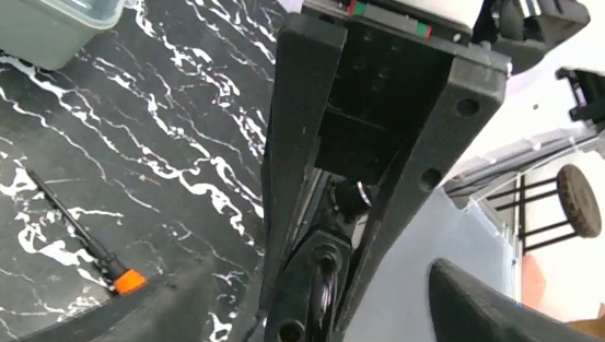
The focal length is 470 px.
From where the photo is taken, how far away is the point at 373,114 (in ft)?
0.643

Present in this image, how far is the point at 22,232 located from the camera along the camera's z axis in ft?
1.307

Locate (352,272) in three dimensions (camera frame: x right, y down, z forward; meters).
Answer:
(0.021, 0.042, 0.193)

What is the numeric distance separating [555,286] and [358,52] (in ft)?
9.273

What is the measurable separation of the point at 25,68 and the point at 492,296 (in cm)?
47.8

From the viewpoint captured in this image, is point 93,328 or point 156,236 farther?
point 156,236

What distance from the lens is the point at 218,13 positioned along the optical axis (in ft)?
2.196

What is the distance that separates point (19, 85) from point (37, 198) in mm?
108

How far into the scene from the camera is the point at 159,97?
54.6cm

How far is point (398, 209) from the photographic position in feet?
0.612

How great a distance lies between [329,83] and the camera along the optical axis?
0.169 meters

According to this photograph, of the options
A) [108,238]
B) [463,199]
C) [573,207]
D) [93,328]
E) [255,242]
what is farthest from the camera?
[573,207]

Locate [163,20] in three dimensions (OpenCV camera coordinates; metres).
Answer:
(-0.167, -0.182, 0.594)

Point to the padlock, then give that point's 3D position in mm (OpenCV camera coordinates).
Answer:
(321, 289), at (7, 45, 179)

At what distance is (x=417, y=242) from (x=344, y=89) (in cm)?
65.3

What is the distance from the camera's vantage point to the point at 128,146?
0.496 metres

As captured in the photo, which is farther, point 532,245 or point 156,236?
point 532,245

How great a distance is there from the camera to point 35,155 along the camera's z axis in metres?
0.430
